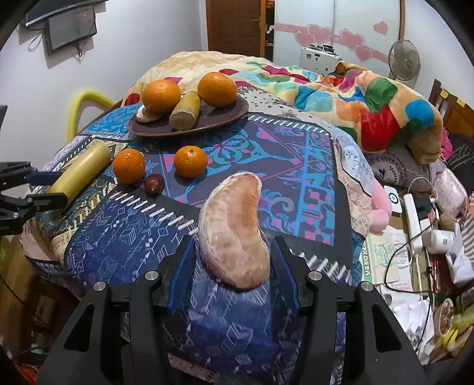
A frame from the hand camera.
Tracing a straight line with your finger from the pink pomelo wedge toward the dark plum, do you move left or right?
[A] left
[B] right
A

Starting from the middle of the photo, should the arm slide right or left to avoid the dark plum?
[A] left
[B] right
B

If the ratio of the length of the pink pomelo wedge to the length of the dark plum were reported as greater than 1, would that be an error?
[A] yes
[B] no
B

